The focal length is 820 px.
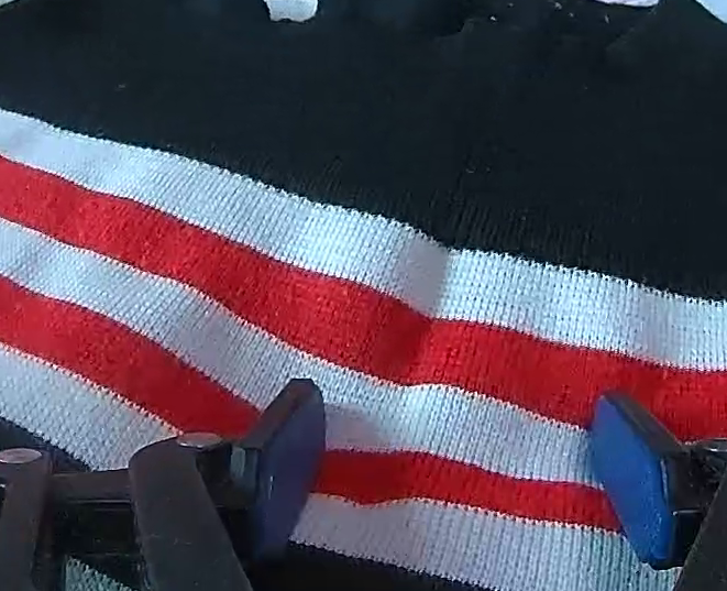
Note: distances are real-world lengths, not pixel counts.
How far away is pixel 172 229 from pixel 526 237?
0.084 m

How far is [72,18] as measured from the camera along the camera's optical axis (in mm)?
258

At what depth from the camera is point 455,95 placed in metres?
0.230

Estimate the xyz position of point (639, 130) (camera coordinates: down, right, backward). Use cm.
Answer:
(-4.6, 7.7, -21.9)

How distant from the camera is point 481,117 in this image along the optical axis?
0.222m

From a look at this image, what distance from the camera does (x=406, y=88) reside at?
0.234m

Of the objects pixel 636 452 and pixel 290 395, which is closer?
pixel 636 452

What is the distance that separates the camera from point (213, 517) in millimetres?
83

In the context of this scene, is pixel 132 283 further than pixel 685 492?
Yes

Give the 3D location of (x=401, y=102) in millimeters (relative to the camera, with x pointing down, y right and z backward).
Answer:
(-54, 11, -228)

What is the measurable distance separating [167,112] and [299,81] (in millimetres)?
40

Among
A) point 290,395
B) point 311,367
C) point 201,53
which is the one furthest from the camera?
point 201,53

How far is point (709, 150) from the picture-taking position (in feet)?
0.698

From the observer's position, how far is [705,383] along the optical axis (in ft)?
0.536

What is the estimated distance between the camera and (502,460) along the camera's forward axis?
0.153 m

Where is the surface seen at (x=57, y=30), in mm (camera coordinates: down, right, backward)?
(-86, -106, -254)

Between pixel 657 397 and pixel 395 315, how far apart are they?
0.058 metres

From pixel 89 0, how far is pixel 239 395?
174mm

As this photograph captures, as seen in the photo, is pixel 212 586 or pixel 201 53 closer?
pixel 212 586

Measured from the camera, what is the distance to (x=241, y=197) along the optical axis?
0.197 metres

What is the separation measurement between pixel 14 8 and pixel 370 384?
0.627 ft

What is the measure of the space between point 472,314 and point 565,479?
4.3 centimetres

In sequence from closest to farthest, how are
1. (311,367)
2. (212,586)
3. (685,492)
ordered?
(212,586)
(685,492)
(311,367)
